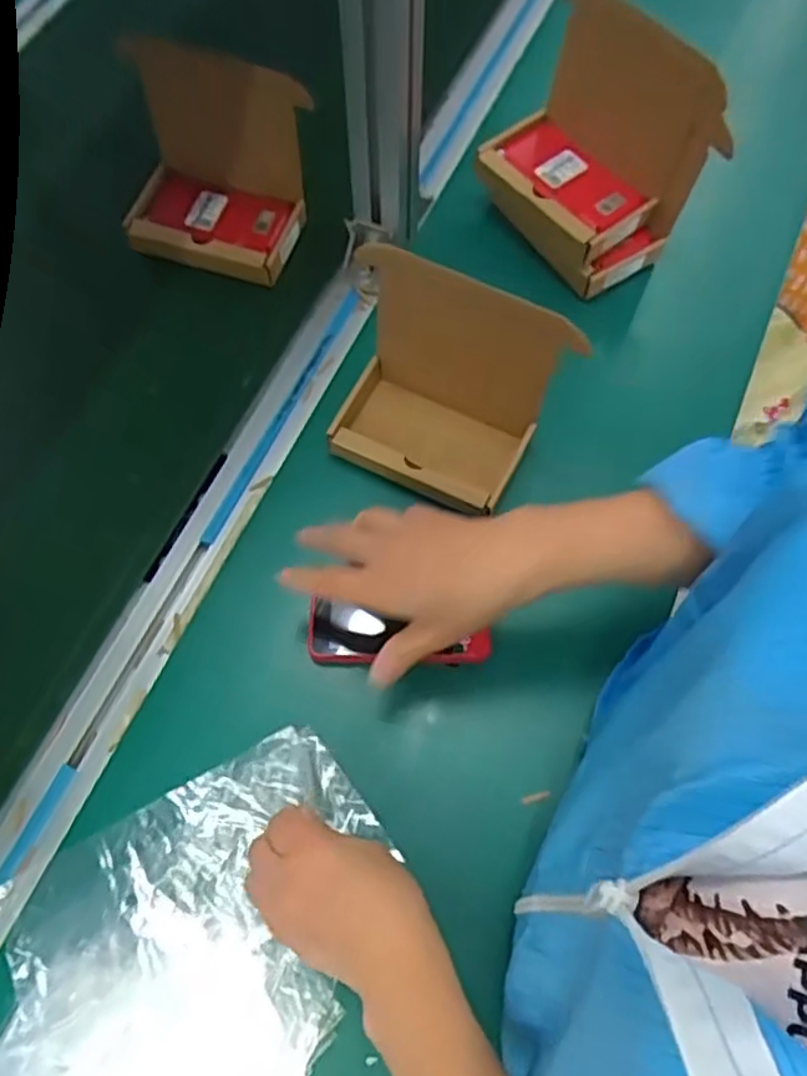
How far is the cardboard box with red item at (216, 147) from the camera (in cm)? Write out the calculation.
Edge pixels: (216, 52), (216, 273)
Physical size ≈ 17.6 cm
Size in the image = 273 - 52 = 221 px
Focal length ≈ 750 px
Depth = focal length · physical size / size in the image = 750 · 17.6 / 221 = 59.7 cm
